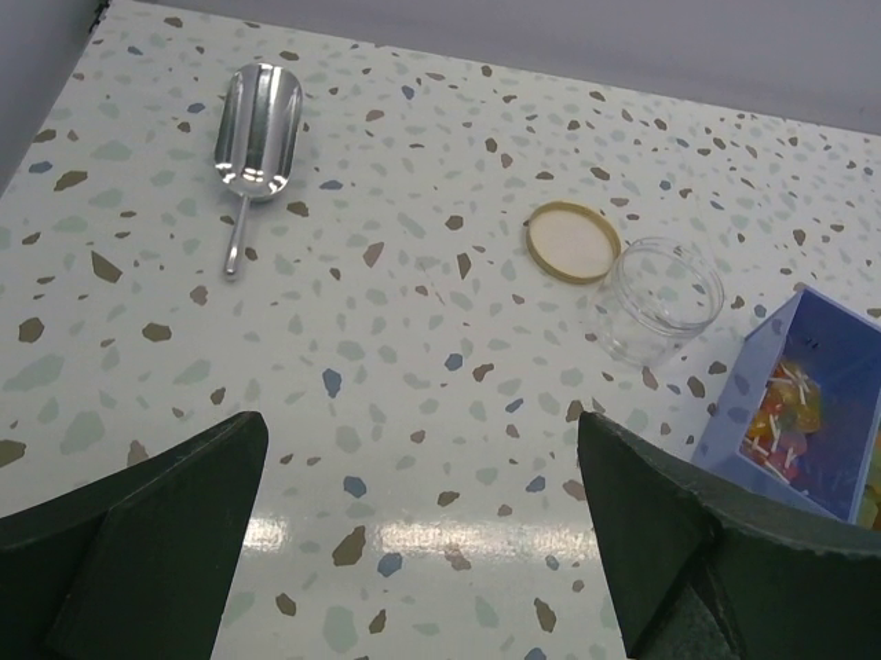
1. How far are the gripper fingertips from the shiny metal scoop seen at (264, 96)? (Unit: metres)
~0.364 m
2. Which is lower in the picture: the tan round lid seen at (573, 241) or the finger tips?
the finger tips
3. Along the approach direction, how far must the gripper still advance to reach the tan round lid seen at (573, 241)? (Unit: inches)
~11.8 in
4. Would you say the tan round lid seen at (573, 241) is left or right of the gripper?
right
